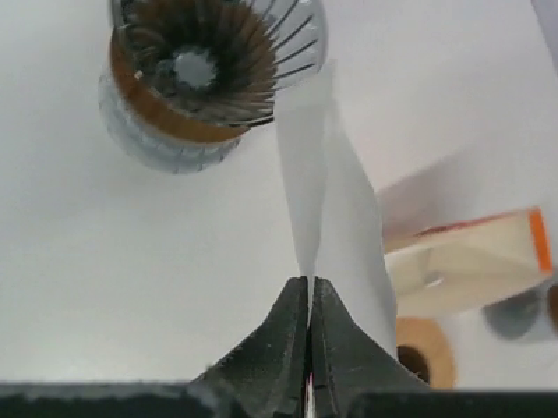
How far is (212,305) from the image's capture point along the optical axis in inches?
16.58

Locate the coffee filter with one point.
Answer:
(324, 172)

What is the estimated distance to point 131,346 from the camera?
1.294 ft

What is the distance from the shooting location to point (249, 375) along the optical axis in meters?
0.080

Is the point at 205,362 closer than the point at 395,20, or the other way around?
the point at 205,362

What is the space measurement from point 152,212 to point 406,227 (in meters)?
0.233

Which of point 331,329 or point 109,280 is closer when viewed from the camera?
point 331,329

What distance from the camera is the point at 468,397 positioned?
0.032m

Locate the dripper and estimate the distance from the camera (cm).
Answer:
(207, 50), 35.0 cm

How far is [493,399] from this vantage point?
0.105 feet

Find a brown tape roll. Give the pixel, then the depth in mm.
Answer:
(426, 353), 472 mm

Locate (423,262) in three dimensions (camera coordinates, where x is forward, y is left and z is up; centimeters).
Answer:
(41.5, -11.2, -4.2)

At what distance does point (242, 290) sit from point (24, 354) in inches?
6.18

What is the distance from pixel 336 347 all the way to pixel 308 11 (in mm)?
243

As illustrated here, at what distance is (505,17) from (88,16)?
43.0 centimetres

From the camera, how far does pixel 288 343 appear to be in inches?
3.68

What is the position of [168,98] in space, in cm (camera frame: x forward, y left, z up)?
(30.0, 5.9, 6.0)

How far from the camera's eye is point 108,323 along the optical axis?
38.9 centimetres

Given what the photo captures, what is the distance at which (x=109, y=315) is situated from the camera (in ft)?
1.279

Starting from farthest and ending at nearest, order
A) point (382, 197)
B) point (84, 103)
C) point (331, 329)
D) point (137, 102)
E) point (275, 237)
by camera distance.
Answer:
point (382, 197)
point (275, 237)
point (84, 103)
point (137, 102)
point (331, 329)
